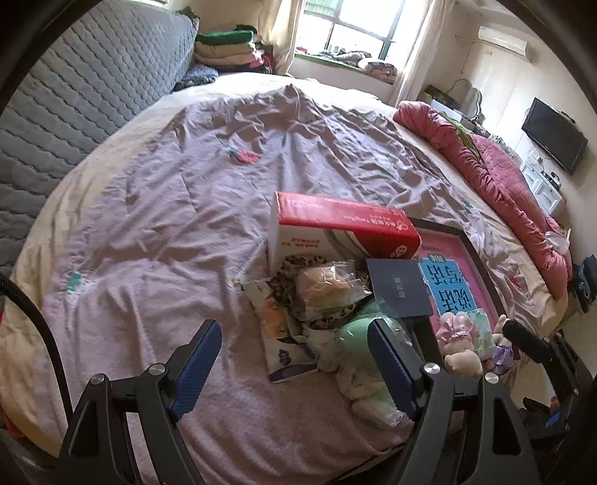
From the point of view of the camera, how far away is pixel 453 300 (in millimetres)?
308

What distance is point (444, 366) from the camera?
201 millimetres

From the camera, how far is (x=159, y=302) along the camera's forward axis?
0.212 m

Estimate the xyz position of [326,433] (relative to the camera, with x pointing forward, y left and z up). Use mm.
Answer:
(169, -29, -162)

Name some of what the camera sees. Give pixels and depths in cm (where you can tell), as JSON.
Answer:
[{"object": "booklet", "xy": [284, 347], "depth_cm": 21.3}, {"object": "red-and-white carton", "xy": [343, 224], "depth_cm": 24.0}, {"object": "small pink plush", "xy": [455, 332], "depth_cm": 22.4}, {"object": "bag", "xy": [325, 284], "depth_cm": 19.5}, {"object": "red quilt", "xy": [504, 187]}, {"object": "lilac bed sheet", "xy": [168, 231], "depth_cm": 27.4}]

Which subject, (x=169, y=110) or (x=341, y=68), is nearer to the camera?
(x=169, y=110)

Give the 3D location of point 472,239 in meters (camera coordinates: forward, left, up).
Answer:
(0.446, -0.438, 0.052)

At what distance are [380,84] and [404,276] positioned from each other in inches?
127.75

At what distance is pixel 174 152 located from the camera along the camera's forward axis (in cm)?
38.9

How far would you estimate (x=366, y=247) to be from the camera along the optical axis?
249mm

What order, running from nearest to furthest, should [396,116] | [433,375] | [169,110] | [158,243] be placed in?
[433,375]
[158,243]
[169,110]
[396,116]

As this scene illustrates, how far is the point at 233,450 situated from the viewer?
0.145 meters

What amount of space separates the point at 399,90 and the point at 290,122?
2.852m

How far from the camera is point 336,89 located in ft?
4.225

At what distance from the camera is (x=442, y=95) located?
2.119m

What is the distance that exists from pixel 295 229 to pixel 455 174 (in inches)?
37.69

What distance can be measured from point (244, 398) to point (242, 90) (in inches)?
45.27

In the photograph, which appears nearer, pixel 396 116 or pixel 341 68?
pixel 396 116
